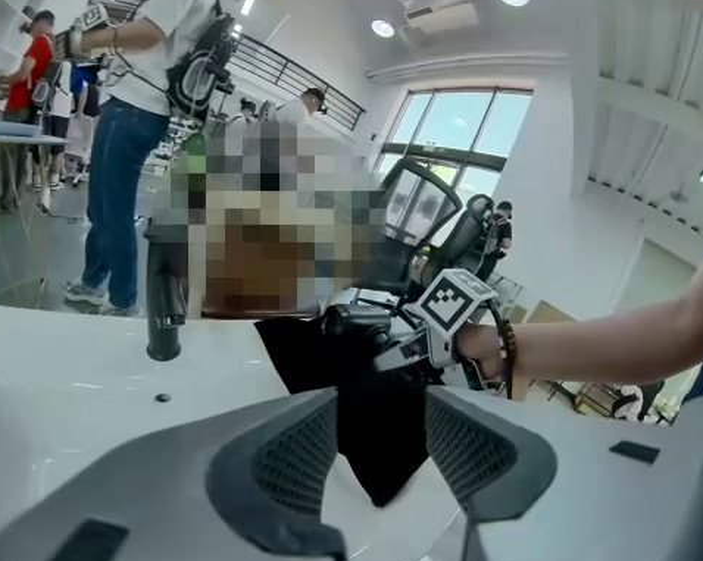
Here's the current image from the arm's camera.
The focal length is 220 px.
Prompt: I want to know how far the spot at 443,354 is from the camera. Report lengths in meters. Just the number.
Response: 0.25

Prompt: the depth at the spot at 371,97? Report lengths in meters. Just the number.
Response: 5.42

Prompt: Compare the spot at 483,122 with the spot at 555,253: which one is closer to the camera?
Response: spot at 555,253

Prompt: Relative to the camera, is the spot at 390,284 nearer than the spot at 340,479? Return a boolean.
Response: False

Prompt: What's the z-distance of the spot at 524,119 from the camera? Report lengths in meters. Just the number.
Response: 2.69

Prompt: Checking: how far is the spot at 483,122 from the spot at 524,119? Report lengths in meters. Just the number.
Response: 0.94

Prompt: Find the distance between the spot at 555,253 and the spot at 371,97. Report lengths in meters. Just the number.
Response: 6.30

